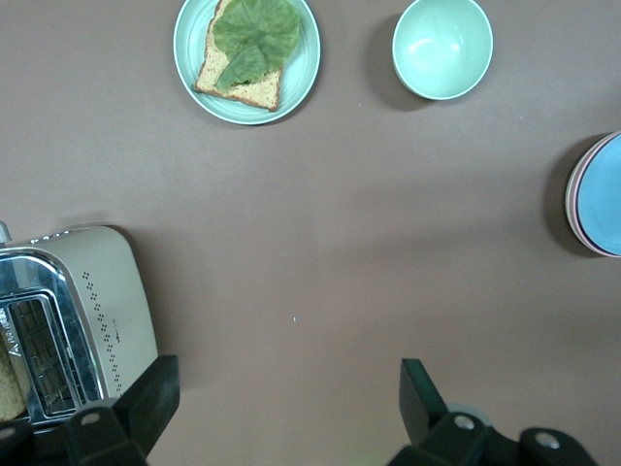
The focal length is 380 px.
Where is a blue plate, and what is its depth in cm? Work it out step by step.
Location: (600, 184)
Endpoints: (599, 150), (599, 247)
Size in the image = 247 - 150 = 97 px
Real size ≈ 14.3 cm
Depth = focal length * real size / size in the image = 380 * 14.3 / 97 = 56.0 cm
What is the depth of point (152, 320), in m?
0.594
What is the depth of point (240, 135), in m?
0.551
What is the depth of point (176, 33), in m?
0.504
